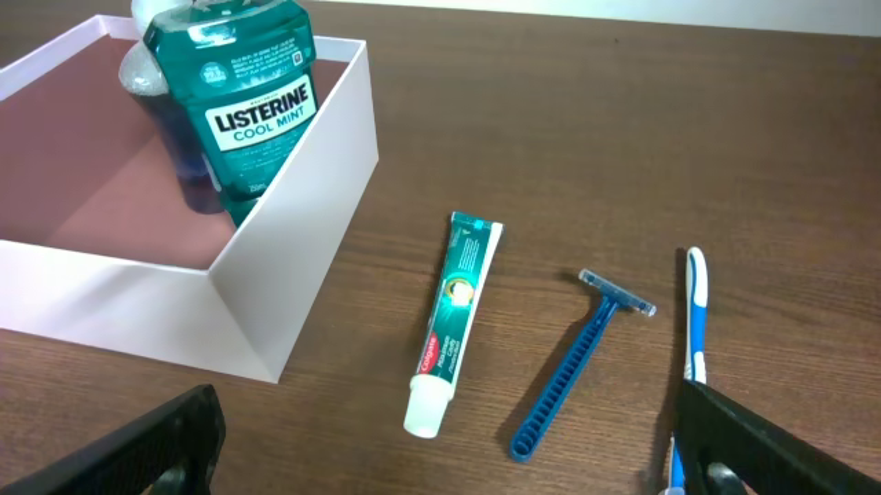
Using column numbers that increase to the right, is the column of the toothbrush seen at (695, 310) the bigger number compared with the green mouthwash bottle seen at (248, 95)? yes
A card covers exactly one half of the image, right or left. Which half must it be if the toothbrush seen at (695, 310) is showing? left
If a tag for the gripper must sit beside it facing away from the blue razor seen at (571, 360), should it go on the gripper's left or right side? left
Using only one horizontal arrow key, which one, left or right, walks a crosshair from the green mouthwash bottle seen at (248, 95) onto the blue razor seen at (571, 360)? right
